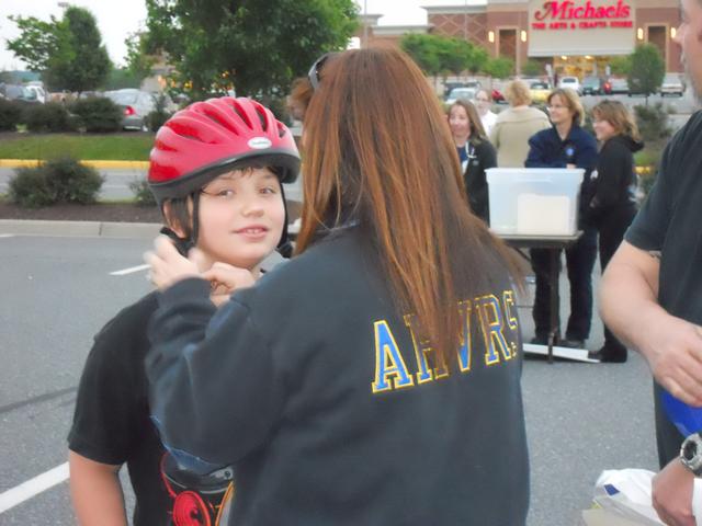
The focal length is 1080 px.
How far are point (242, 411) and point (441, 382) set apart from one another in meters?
0.32

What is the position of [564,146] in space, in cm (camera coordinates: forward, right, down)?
(820, 162, -89)

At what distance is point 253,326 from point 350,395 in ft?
0.60

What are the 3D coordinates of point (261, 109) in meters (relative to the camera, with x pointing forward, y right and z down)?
(2.40, -0.20, -0.34)

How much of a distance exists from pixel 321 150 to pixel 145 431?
2.21ft

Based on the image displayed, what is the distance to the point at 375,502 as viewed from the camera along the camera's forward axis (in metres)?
1.66

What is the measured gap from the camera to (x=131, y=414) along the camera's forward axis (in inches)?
80.4

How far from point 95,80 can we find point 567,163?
34.0 m

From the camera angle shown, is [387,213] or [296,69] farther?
[296,69]

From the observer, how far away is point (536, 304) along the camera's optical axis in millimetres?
8117

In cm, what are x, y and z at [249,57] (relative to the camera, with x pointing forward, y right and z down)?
(2058, -194, -393)

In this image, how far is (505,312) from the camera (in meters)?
1.88

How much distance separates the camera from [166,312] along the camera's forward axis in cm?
174

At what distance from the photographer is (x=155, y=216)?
582 inches

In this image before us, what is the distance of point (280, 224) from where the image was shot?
225 centimetres

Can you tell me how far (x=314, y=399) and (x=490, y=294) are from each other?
15.2 inches

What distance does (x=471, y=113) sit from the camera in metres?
8.94

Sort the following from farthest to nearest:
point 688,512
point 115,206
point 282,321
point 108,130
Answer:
point 108,130, point 115,206, point 688,512, point 282,321

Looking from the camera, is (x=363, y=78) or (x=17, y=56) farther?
(x=17, y=56)

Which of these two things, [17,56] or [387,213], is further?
[17,56]

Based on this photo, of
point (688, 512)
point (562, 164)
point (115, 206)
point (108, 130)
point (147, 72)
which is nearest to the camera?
point (688, 512)

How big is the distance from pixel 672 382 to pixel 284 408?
2.45ft

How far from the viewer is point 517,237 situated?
24.6ft
